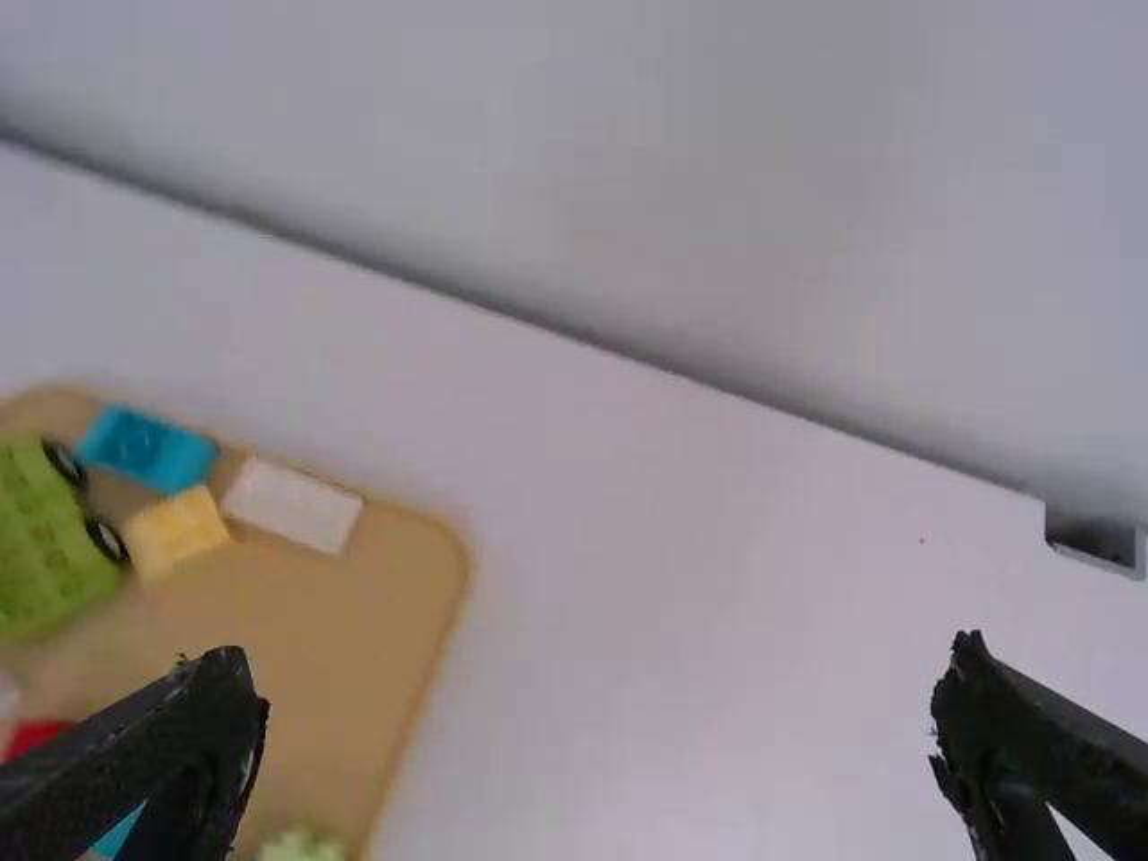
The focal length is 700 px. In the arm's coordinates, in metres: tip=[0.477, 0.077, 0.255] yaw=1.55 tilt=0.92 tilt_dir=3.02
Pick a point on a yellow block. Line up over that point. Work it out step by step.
Yellow block: pixel (176, 531)
Going straight down, the gripper lands at: (522, 757)
Offset right in the picture ≈ -0.173 m
Offset up in the picture ≈ 0.099 m
Picture right, in the arm's axes = (cos(yaw), sin(yaw)) = (cos(1.55), sin(1.55)) = (0.021, 1.000)
Picture up, in the arm's axes = (-sin(yaw), cos(yaw)) = (-1.000, 0.021)
Move = offset right × picture right + offset up × picture up = -0.173 × (0.021, 1.000) + 0.099 × (-1.000, 0.021) = (-0.103, -0.171) m
Target = tip + move = (0.477, 0.077) + (-0.103, -0.171) = (0.374, -0.094) m
Length of the move = √((-0.103)² + (-0.171)²) = 0.200 m
Already lined up (within 0.02 m)? 0.200 ≥ 0.02, so no
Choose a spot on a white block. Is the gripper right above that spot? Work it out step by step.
White block: pixel (291, 504)
Going straight down, the gripper lands at: (522, 757)
Offset right in the picture ≈ -0.123 m
Offset up in the picture ≈ 0.118 m
Picture right, in the arm's axes = (cos(yaw), sin(yaw)) = (cos(1.55), sin(1.55)) = (0.021, 1.000)
Picture up, in the arm's axes = (-sin(yaw), cos(yaw)) = (-1.000, 0.021)
Move = offset right × picture right + offset up × picture up = -0.123 × (0.021, 1.000) + 0.118 × (-1.000, 0.021) = (-0.121, -0.121) m
Target = tip + move = (0.477, 0.077) + (-0.121, -0.121) = (0.356, -0.044) m
Length of the move = √((-0.121)² + (-0.121)²) = 0.171 m
Lined up (within 0.02 m)? 0.171 ≥ 0.02, so no
